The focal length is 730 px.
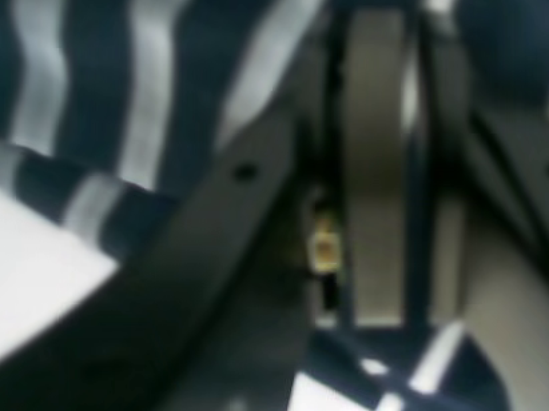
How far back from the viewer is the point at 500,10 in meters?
0.121

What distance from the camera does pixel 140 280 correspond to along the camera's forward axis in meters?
0.071

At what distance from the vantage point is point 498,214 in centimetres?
8.0

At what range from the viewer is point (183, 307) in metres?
0.067

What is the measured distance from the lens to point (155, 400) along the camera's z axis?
5.8cm

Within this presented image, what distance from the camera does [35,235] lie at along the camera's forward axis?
0.653ft

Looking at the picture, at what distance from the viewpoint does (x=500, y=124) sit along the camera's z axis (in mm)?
86

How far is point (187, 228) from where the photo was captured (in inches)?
3.05

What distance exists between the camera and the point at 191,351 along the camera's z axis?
0.063 meters
